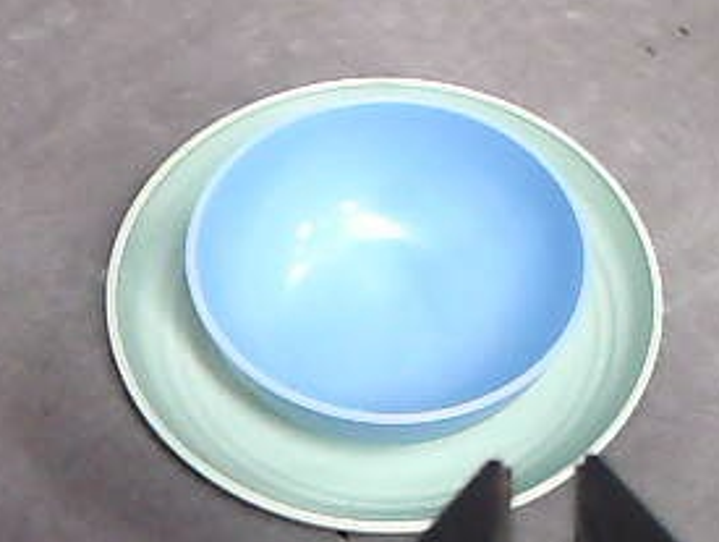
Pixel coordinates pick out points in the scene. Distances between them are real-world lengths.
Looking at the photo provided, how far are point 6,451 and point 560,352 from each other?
195 millimetres

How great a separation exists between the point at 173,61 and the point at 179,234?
0.10 m

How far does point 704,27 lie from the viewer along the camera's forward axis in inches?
22.05

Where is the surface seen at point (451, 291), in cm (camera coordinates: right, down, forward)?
(3.5, 0.8, 46.3)

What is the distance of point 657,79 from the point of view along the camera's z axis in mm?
538

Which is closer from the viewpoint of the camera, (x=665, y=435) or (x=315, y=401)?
(x=315, y=401)

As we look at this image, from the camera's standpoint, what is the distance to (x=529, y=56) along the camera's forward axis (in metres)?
0.55

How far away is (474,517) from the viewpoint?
10.8 centimetres

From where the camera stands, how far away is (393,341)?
0.45 metres

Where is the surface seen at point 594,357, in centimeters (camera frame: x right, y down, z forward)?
(8.9, 3.3, 44.8)

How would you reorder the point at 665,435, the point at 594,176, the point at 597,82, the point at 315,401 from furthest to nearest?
the point at 597,82 → the point at 594,176 → the point at 665,435 → the point at 315,401

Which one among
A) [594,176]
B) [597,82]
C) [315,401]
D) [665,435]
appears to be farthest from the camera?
[597,82]

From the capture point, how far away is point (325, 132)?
46.2cm

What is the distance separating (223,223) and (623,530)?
346 mm

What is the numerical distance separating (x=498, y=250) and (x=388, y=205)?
4.9cm

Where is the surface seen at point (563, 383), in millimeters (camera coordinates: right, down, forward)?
(76, 43, 443)

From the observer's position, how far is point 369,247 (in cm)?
47.8

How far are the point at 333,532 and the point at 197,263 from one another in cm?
10.2

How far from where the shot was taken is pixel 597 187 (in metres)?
0.49

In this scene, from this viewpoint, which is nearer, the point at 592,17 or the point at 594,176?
the point at 594,176

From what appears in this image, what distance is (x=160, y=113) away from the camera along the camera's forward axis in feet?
1.70

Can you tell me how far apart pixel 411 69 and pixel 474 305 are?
0.13 meters
